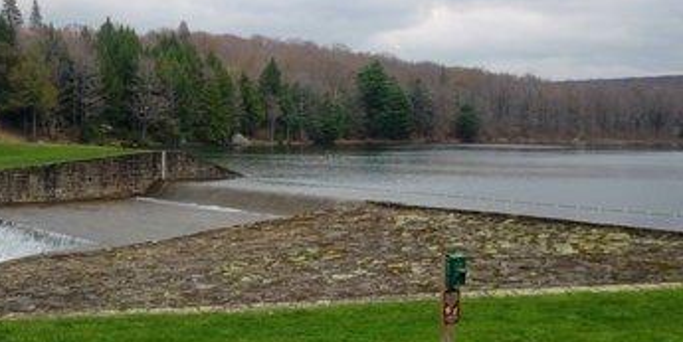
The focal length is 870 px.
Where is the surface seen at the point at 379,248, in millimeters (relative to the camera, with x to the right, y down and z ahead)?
(958, 1987, 22648)

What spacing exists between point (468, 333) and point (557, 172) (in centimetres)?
4688

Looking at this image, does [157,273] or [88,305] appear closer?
[88,305]

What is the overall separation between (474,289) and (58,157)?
30254 mm

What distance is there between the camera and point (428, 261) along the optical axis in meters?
20.3

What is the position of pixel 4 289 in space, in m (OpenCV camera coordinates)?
(-7.04, 2.49, 17.99)

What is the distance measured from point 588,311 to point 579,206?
23835mm

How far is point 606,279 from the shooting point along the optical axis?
17.5m

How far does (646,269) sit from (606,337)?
898 cm

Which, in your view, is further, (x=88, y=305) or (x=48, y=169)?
(x=48, y=169)

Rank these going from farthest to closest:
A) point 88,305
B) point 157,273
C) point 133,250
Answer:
point 133,250, point 157,273, point 88,305

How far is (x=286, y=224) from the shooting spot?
91.8 feet

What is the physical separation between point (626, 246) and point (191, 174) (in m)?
29.1

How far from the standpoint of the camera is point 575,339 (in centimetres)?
1007

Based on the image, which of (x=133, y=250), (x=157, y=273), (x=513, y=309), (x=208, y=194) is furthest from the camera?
(x=208, y=194)

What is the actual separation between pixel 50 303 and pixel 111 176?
26.1 metres

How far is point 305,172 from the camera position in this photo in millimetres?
53163

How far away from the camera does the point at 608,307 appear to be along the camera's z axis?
11813 mm

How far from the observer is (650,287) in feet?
44.0

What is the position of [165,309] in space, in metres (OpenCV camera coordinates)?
(-2.74, 2.15, 13.49)

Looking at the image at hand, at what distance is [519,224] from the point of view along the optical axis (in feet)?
82.2

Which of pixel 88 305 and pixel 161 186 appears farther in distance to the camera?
pixel 161 186

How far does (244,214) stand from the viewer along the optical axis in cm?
3325
